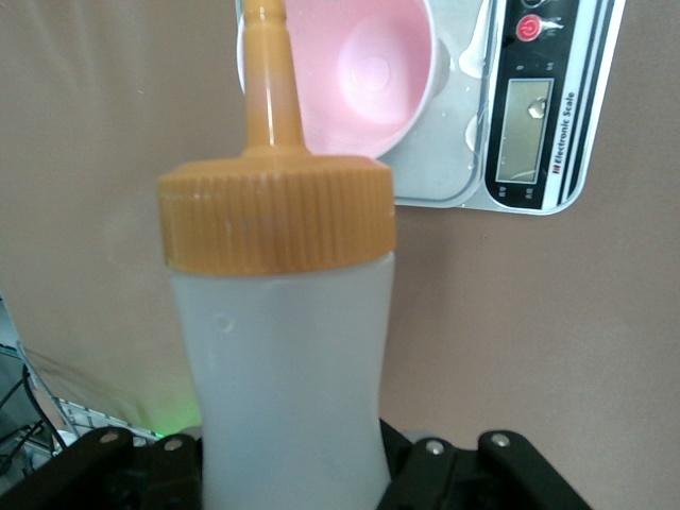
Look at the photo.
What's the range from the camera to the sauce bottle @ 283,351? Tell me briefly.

Maybe 80 millimeters.

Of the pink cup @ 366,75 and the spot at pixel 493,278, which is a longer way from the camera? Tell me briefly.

The spot at pixel 493,278, it's more distant.

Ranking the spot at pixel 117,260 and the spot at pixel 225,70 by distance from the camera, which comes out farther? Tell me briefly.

The spot at pixel 117,260 is the more distant one.

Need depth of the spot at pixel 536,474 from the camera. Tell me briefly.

I'd say 91 millimeters.

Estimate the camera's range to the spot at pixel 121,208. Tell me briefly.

Roughly 383 millimeters.

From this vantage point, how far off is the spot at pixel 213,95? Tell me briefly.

305 millimeters, roughly.

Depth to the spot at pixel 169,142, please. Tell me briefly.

Maybe 335 millimeters.

